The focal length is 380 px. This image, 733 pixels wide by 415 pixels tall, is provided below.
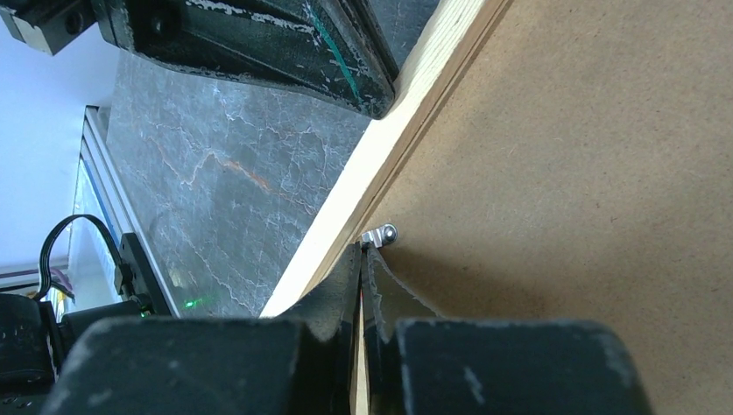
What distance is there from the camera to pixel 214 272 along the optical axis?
271mm

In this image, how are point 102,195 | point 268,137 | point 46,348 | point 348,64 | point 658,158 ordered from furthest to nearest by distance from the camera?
1. point 102,195
2. point 46,348
3. point 268,137
4. point 348,64
5. point 658,158

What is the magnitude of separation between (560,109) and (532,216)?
0.031 metres

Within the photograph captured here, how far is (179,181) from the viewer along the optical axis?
0.300 m

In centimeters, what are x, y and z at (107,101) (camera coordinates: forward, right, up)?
(47.6, -32.9, 13.4)

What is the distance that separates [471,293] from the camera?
126 mm

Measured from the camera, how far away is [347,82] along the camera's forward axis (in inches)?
4.72

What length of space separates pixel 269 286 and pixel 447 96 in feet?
0.512

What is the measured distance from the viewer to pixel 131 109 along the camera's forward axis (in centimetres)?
36.6

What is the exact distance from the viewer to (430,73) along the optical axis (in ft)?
0.391

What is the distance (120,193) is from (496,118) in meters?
0.420

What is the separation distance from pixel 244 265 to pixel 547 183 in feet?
0.627

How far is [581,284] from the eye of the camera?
10.4cm

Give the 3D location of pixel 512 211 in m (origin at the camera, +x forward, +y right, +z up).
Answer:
(0.115, 0.044, -0.001)

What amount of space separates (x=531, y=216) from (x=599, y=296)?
2.8 centimetres

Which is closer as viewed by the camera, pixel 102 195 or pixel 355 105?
pixel 355 105

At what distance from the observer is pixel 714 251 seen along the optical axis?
0.087 m

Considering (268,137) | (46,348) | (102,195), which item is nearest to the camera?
(268,137)

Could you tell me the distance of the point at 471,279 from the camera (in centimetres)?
12.6

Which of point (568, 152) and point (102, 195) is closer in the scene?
point (568, 152)

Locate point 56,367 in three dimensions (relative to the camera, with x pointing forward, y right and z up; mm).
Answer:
(273, -227, -117)

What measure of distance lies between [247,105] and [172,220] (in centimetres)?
14.6

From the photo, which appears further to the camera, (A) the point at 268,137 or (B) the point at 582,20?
(A) the point at 268,137
